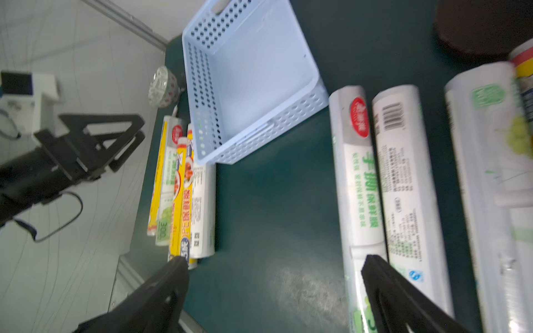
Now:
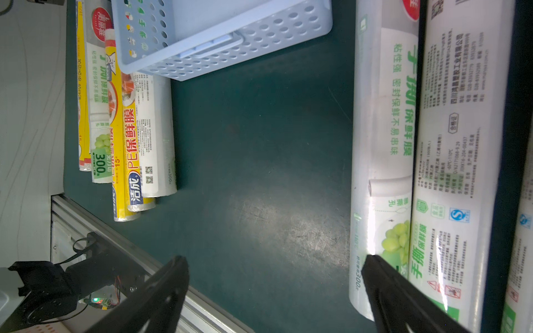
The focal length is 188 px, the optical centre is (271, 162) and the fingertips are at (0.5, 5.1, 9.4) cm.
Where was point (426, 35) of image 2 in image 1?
[376, 145]
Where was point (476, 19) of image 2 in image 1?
[397, 139]
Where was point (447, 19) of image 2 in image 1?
[382, 138]
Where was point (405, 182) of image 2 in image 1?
[377, 248]
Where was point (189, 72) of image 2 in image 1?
[238, 155]
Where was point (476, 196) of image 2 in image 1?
[424, 260]
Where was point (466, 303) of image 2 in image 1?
out of view
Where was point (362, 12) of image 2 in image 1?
[333, 131]
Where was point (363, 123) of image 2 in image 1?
[341, 203]
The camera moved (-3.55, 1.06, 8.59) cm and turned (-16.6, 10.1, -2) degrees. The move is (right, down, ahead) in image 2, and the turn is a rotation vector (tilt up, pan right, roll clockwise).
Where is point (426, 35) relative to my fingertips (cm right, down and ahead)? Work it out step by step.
Same point in image 1: (376, 145)
Lens distortion: small
Corrected for the turn = (376, 145) rotated by (16.6, -10.1, 2) degrees = (343, 94)
Parallax in x = 343 − 426 = -83 px
Pixels from centre = 343 − 271 = 72 px
Depth = (focal length × move right − pixels from centre × move ahead) / parallax = (188 × (-3.55) − 72 × 8.59) / (-83) = (-667.4 − 618.48) / (-83) = -1285.88 / (-83) = 15.5 cm
Right of the camera ≈ 12.9 cm
Down from the camera ≈ -9.9 cm
Offset = (right, down, depth) − fingertips = (12.9, -9.9, 15.5) − (0.5, 5.1, 9.4) = (12.4, -15.0, 6.1) cm
Between the fingers? no
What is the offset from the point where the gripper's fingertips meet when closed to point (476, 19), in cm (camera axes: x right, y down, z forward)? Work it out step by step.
Same point in image 1: (397, 139)
Lens distortion: small
Corrected for the turn = (397, 139) rotated by (16.6, -10.1, 2) degrees = (362, 89)
Parallax in x = 362 − 476 = -114 px
Pixels from centre = 362 − 271 = 91 px
Depth = (focal length × move right − pixels from centre × move ahead) / parallax = (188 × (-3.55) − 91 × 8.59) / (-114) = (-667.4 − 781.69) / (-114) = -1449.09 / (-114) = 12.7 cm
Right of the camera ≈ 14.0 cm
Down from the camera ≈ -9.1 cm
Offset = (right, down, depth) − fingertips = (14.0, -9.1, 12.7) − (0.5, 5.1, 9.4) = (13.5, -14.2, 3.3) cm
Between the fingers? no
